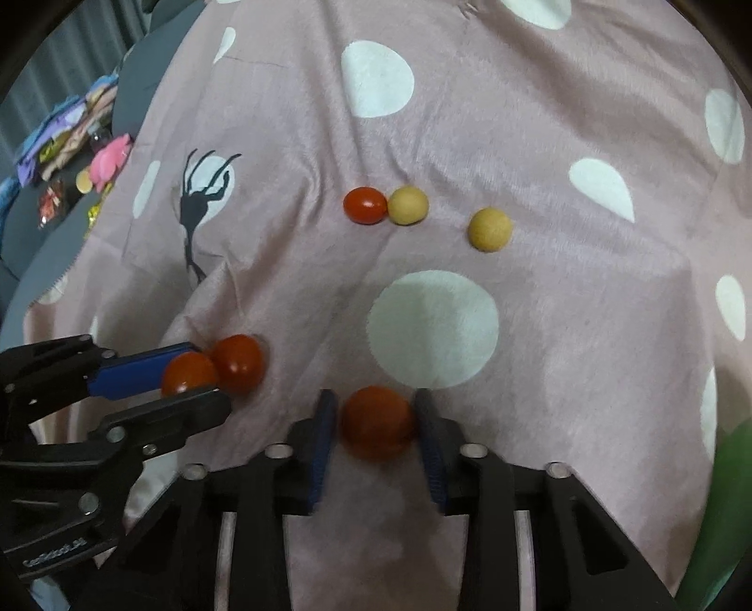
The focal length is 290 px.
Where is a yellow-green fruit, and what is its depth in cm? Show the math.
Pixel: (408, 202)
Edges: (387, 205), (428, 205)
Span in pixels = 428 − 387 = 41 px
Actual span ≈ 2.6 cm
Distance from the camera = focal length × actual span ÷ span in pixels = 290 × 2.6 ÷ 41 = 18.4 cm
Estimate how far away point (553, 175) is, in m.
0.16
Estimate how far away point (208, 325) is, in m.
0.13
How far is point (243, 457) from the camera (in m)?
0.12
